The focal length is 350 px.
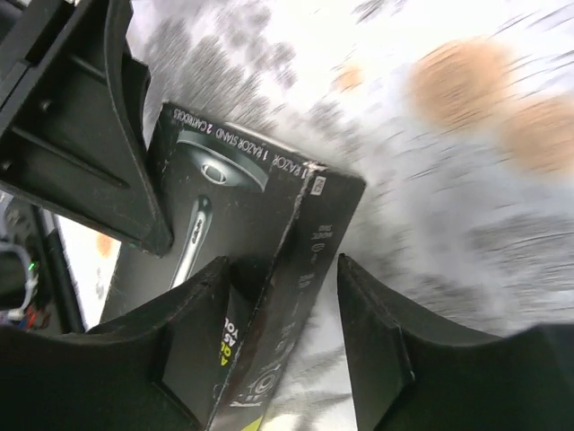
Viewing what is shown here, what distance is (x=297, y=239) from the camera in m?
0.138

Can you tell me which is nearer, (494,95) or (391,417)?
(391,417)

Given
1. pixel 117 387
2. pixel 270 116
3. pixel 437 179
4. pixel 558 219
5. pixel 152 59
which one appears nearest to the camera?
pixel 117 387

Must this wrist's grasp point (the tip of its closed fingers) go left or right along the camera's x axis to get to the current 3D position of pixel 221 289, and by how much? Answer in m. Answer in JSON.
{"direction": "left", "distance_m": 0.022}

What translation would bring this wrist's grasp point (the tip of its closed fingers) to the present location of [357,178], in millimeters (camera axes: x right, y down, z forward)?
(33, -38, 12)

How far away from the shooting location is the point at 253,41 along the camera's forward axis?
21.2 cm

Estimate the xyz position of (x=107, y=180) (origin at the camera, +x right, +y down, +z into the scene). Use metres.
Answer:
(-0.082, -0.018, 0.160)

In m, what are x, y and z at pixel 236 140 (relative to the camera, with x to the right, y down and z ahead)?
(-0.021, -0.033, 0.145)

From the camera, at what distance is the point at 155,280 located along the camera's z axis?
177mm

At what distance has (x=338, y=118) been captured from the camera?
18.1 cm

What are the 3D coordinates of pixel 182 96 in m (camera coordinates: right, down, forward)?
(-0.074, -0.086, 0.246)

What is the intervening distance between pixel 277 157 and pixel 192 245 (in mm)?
60

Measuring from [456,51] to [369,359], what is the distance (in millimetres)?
135

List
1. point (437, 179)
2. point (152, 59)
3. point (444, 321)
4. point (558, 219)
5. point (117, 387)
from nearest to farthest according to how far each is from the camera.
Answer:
1. point (117, 387)
2. point (444, 321)
3. point (558, 219)
4. point (437, 179)
5. point (152, 59)

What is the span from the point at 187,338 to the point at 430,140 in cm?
13.0

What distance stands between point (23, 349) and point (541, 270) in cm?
15.8

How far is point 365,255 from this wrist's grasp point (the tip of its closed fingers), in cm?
4.5

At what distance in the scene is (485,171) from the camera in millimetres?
144

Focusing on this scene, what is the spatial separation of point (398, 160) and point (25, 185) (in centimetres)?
16.6

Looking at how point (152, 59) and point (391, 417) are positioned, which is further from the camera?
point (152, 59)

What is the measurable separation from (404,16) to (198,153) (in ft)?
0.377

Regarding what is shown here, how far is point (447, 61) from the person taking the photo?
6.02 inches

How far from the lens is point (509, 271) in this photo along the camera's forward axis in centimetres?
13.9

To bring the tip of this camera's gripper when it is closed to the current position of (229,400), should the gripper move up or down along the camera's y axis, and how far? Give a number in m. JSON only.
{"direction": "down", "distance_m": 0.061}

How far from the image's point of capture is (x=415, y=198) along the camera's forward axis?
159 millimetres

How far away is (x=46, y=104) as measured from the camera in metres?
0.149
